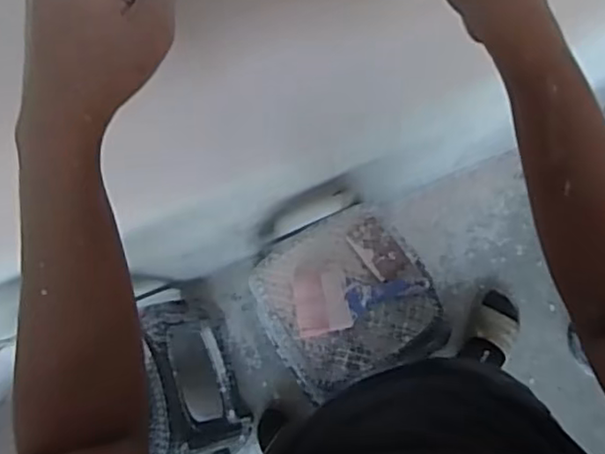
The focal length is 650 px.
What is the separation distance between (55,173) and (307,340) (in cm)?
80.6

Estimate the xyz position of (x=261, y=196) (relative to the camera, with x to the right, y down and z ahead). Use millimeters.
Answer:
(-75, -56, 1210)

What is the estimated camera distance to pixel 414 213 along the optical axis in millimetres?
1674

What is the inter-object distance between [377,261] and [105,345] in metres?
0.755

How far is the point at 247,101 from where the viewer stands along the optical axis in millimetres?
1131

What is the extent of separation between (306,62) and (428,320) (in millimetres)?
484

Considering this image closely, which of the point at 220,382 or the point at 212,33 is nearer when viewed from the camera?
the point at 212,33

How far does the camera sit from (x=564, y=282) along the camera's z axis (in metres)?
0.458

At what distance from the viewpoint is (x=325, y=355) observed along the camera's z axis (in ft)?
3.666

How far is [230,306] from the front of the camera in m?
1.650

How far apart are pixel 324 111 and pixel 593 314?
2.473 feet

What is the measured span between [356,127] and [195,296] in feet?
2.358

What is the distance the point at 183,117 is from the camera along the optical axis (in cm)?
112.5

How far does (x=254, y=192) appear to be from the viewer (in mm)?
1209

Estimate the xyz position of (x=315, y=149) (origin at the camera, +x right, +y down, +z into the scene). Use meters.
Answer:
(0.024, -0.140, 1.173)

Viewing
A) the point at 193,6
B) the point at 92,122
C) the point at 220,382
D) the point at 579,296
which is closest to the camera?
the point at 92,122

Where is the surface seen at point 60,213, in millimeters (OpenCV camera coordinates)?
(-136, -8, 368)

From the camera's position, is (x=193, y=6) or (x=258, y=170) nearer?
(x=193, y=6)

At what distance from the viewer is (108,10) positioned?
0.331 meters

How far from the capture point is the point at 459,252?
5.239 ft

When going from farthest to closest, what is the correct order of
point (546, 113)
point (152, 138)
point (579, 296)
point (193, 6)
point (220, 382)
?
point (220, 382)
point (152, 138)
point (193, 6)
point (579, 296)
point (546, 113)

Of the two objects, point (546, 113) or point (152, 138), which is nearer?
point (546, 113)

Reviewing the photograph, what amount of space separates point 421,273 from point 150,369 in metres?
0.504
